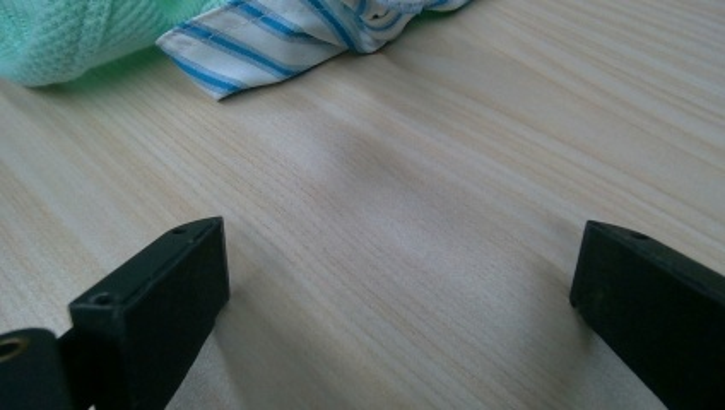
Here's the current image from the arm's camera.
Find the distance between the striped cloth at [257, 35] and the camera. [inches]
About 5 in
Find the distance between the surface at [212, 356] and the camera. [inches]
About 4 in
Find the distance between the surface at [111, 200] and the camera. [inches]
About 4 in
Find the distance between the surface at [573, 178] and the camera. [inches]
About 5 in
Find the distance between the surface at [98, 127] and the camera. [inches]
About 5 in
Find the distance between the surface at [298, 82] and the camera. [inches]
About 5 in
